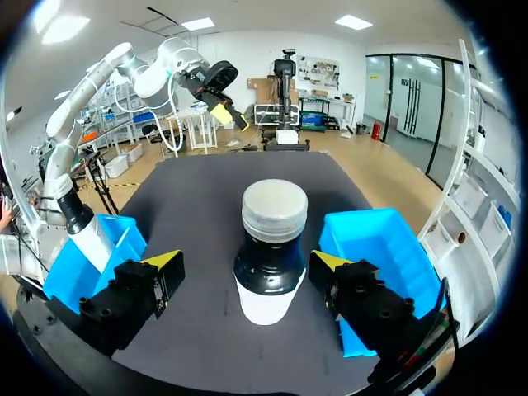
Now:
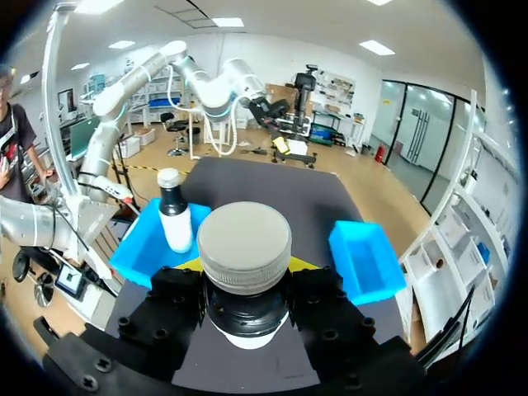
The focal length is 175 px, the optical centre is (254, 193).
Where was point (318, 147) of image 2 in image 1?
[310, 134]
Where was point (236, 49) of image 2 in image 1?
[211, 50]
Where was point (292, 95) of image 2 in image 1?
[273, 84]
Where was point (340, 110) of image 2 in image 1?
[328, 93]
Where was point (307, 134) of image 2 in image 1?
[297, 122]
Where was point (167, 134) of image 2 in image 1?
[153, 146]
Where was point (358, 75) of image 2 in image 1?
[341, 55]
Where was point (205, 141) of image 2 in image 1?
[192, 147]
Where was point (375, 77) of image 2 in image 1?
[358, 54]
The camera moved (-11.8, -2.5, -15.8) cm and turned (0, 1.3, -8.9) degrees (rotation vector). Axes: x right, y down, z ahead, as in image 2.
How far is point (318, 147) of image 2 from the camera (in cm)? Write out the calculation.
In image 1: (310, 134)
Lens distortion: too large to triangulate
Estimated depth ≈ 357.1 cm
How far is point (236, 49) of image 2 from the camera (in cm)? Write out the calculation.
In image 1: (211, 50)
Lens distortion: too large to triangulate
Estimated depth ≈ 316.2 cm
